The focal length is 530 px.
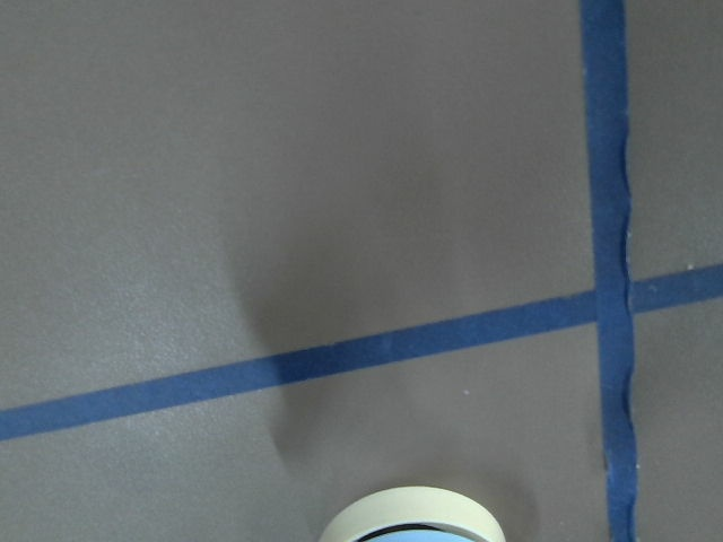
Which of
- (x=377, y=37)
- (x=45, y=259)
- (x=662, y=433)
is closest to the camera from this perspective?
(x=377, y=37)

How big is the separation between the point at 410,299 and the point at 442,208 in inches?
1.11

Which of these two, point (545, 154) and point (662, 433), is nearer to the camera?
point (545, 154)

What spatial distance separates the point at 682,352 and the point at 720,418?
29 millimetres

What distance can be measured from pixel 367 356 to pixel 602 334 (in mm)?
71

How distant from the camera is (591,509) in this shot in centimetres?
18.1

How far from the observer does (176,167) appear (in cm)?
13.9

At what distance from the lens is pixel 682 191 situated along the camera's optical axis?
0.142 m

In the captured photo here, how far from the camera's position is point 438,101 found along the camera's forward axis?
13.2cm

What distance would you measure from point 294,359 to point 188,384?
0.113 ft

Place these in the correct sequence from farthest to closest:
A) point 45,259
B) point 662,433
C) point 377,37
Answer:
point 662,433 > point 45,259 > point 377,37

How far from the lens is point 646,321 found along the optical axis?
15.6 centimetres

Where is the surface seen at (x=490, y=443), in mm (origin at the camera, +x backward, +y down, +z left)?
(-171, 55, -42)

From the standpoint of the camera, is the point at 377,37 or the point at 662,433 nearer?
the point at 377,37

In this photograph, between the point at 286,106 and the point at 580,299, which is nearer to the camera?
the point at 286,106

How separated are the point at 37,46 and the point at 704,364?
0.674 feet

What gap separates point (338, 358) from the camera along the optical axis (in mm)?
160

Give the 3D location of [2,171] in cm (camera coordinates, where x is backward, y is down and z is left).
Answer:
(-13.8, -2.7, 9.5)

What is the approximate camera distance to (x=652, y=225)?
0.146 metres

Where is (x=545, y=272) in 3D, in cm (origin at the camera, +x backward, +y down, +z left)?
(-15.0, 0.0, -5.2)

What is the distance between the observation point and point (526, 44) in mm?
128

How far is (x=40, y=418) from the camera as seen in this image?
0.545 feet

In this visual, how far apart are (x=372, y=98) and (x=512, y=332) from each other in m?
0.079
